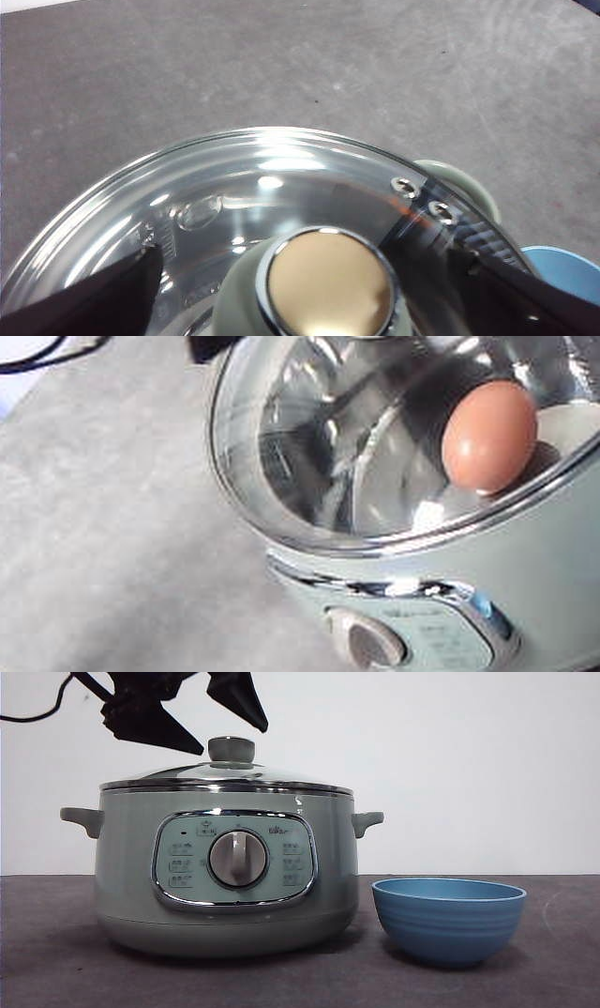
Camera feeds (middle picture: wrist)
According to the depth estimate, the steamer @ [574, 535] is 33.8 centimetres from the camera.
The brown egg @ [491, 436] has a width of 4.3 centimetres.
